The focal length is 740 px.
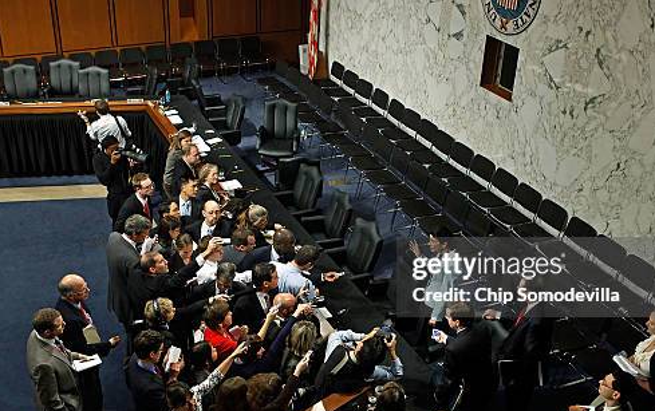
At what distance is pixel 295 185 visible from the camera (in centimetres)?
898

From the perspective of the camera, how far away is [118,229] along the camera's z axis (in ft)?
24.7

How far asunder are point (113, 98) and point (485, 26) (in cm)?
632

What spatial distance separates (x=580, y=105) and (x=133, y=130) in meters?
6.25

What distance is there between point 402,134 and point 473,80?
1.36 m

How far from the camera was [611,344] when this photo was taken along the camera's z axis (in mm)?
7217

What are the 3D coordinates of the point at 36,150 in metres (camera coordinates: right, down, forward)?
(-4.21, -0.80, 10.68)

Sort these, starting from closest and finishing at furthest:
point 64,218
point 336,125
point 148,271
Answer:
point 148,271 < point 64,218 < point 336,125

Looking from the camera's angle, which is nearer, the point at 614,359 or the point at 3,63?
the point at 614,359

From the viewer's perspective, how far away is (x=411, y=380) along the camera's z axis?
224 inches

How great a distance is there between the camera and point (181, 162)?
847 centimetres

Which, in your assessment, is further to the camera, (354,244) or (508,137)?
(508,137)

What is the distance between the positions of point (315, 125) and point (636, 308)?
546 cm

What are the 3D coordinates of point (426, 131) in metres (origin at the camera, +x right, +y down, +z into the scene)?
(1.43, -1.06, 10.68)

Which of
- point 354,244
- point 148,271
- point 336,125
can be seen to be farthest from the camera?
point 336,125

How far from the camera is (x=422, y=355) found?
6.53 metres

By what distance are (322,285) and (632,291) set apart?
144 inches

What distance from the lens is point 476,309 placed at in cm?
754

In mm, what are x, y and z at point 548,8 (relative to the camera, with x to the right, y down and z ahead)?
(2632, -2345, 8786)

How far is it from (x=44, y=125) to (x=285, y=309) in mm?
6387

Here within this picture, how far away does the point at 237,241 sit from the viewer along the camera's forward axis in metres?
6.51

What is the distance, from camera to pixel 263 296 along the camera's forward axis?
19.9 ft

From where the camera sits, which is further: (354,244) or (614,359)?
(354,244)
